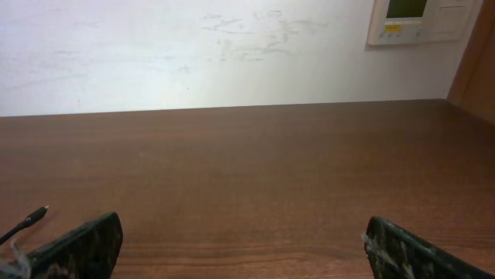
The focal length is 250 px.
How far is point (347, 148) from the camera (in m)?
0.452
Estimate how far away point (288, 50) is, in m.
0.567
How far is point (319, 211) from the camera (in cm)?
32.5
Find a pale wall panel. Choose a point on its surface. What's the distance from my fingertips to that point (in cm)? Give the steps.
Where the fingertips would meet: at (244, 230), depth ≈ 9.5 cm
Pale wall panel: at (418, 19), depth ≈ 54.0 cm
Ahead = object depth - fingertip depth = 54.0 - 9.5 = 44.5 cm
Right of the fingertips ≈ 37.6 cm
Down from the fingertips ≈ -29.2 cm
Total distance = √(ahead² + right² + down²) = √(44.5² + 37.6² + (-29.2)²) = 65.2 cm
